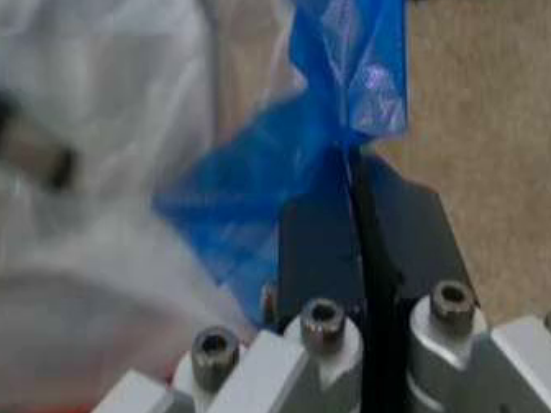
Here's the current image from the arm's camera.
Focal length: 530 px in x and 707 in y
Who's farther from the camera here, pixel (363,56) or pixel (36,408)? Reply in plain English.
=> It's pixel (36,408).
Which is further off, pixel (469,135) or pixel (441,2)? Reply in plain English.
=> It would be pixel (441,2).
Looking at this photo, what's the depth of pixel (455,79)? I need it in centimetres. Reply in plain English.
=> The depth is 46.0 cm.
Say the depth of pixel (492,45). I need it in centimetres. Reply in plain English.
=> It's roughly 47.3 cm from the lens.
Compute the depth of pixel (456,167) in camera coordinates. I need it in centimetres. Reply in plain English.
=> The camera is 41.3 cm from pixel (456,167).
